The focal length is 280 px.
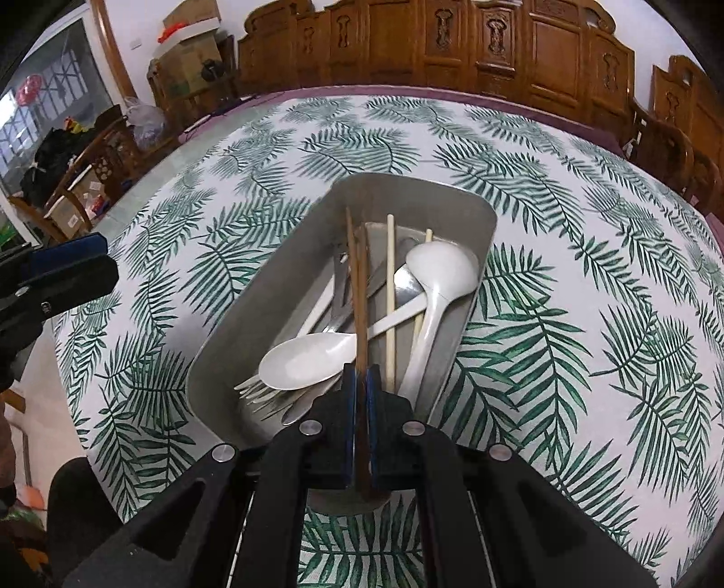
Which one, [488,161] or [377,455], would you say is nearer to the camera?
[377,455]

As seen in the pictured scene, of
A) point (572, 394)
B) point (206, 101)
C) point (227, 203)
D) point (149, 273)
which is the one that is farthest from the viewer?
point (206, 101)

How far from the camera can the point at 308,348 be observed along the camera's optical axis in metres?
0.17

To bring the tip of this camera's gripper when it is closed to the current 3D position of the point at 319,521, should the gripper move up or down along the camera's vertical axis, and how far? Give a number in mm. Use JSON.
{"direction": "down", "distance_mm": 89}

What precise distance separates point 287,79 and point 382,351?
5.480 feet

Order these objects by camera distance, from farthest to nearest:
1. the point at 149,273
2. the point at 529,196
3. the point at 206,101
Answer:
the point at 206,101
the point at 149,273
the point at 529,196

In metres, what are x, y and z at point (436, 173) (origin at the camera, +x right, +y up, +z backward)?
(0.087, 0.151, -0.286)

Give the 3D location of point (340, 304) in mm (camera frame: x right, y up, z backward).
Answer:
(-14, 1, -196)

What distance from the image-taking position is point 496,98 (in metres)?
0.77

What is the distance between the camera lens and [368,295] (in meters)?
0.20

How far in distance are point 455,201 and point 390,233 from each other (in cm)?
6.0

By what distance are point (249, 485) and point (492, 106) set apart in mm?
1098

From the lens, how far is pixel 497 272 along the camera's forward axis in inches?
7.95

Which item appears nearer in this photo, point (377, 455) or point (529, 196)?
point (377, 455)

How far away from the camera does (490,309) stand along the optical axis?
0.609ft

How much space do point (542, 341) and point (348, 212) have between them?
0.592 feet

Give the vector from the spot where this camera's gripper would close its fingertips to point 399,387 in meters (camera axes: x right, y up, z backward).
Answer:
(0.023, -0.014, -0.034)

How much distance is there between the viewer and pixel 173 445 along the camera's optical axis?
157mm

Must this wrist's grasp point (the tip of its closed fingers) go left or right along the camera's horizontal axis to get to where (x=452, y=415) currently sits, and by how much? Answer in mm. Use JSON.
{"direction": "right", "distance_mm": 54}

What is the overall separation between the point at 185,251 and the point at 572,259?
16.09 inches

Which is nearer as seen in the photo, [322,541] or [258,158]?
[322,541]

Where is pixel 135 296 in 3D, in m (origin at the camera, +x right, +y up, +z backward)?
(-0.269, 0.010, -0.255)

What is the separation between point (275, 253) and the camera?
0.17m

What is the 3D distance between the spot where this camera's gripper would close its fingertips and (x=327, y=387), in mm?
41

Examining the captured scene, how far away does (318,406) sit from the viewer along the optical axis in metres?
0.09

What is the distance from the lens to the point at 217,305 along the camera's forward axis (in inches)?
8.86

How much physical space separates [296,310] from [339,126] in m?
0.37
